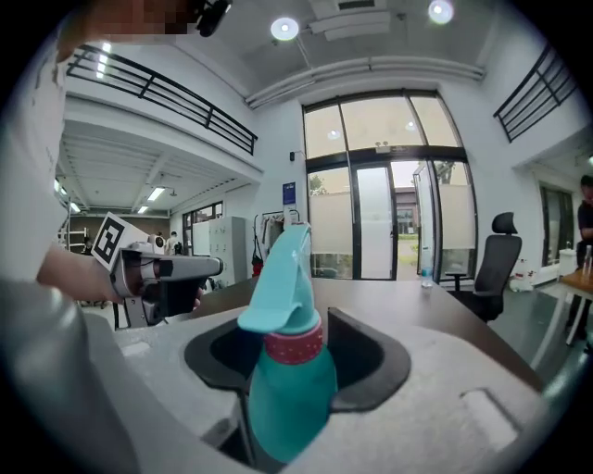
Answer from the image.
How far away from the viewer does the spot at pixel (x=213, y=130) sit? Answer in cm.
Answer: about 195.8 cm
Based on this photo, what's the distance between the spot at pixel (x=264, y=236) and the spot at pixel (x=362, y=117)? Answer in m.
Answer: about 3.298 m
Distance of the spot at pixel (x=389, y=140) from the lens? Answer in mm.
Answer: about 2174 mm
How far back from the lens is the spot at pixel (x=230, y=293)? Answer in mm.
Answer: about 692 mm
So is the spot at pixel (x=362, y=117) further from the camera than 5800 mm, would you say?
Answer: no
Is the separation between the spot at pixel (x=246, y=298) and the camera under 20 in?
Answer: no
